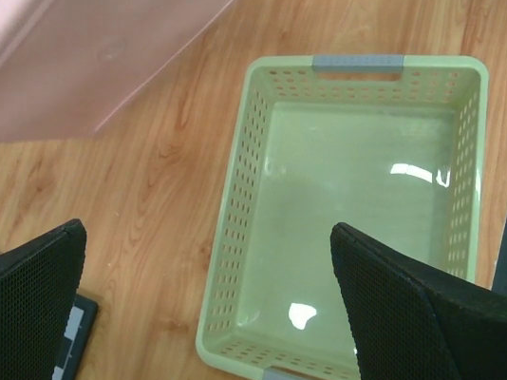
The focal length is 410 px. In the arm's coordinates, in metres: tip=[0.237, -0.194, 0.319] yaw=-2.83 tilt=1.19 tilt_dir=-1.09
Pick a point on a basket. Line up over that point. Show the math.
Basket: at (359, 141)
Going straight down, the gripper lands at: (324, 272)
Gap right in the image ≈ 0.044 m
Gap up in the image ≈ 0.137 m
Image right, in the arm's axes = (cos(yaw), sin(yaw)) = (cos(-2.83), sin(-2.83)) = (-0.952, -0.307)
Image up, in the arm's axes = (-sin(yaw), cos(yaw)) = (0.307, -0.952)
Move = gap right · image right + gap up · image up = 0.044 · (-0.952, -0.307) + 0.137 · (0.307, -0.952) = (0.000, -0.144) m
Goal = tip + move = (0.237, -0.194) + (0.000, -0.144) = (0.237, -0.338) m
Distance to move = √(0.000² + (-0.144)²) = 0.144 m
Lined up before moving (within 0.02 m)? 0.144 ≥ 0.02, so no
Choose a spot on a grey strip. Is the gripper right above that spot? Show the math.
Grey strip: at (328, 63)
Going straight down, the gripper lands at: (324, 272)
Gap right in the image ≈ 0.027 m
Gap up in the image ≈ 0.187 m
Image right, in the arm's axes = (cos(yaw), sin(yaw)) = (cos(-2.83), sin(-2.83)) = (-0.952, -0.307)
Image up, in the arm's axes = (-sin(yaw), cos(yaw)) = (0.307, -0.952)
Move = gap right · image right + gap up · image up = 0.027 · (-0.952, -0.307) + 0.187 · (0.307, -0.952) = (0.032, -0.186) m
Goal = tip + move = (0.237, -0.194) + (0.032, -0.186) = (0.269, -0.380) m
Distance to move = √(0.032² + (-0.186)²) = 0.189 m
Lined up (within 0.02 m)? 0.189 ≥ 0.02, so no
